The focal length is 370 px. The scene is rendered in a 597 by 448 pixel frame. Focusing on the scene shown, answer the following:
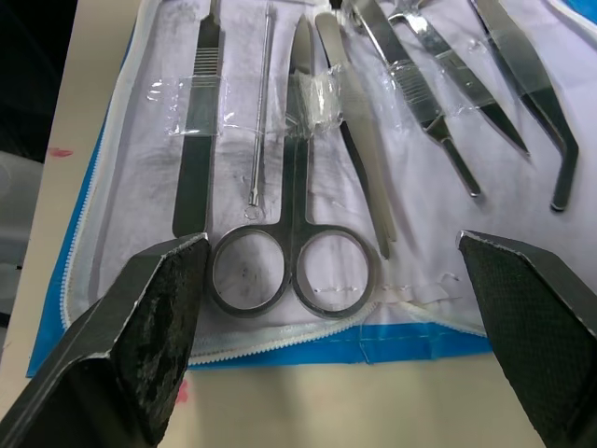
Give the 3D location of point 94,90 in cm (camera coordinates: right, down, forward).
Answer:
(-7.7, -4.9, 13.9)

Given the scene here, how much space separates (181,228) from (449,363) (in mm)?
80

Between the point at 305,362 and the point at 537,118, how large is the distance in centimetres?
10.9

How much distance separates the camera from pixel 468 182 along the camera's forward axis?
11.2 cm

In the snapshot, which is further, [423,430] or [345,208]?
[345,208]

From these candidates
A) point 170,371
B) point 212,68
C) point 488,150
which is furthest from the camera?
point 212,68

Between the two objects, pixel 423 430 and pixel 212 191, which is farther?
pixel 212 191

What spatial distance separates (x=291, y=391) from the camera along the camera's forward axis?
90mm

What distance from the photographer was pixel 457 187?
4.41 inches

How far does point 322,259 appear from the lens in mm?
103

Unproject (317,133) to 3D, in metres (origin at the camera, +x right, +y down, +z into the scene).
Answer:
(0.007, -0.029, 0.123)

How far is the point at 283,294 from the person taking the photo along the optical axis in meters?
0.099

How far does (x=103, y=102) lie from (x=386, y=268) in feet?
0.384

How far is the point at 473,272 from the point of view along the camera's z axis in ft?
0.317

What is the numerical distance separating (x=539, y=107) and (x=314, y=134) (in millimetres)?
78

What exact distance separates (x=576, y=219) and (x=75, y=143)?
0.158 m

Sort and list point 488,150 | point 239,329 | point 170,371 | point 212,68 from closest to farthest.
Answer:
1. point 170,371
2. point 239,329
3. point 488,150
4. point 212,68

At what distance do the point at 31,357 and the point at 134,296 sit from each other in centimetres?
4.9

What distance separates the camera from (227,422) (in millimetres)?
86

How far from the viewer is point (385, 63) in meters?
0.142

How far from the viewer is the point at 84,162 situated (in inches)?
4.70

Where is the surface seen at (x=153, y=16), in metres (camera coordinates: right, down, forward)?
(-0.065, -0.091, 0.164)

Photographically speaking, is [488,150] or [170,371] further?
[488,150]
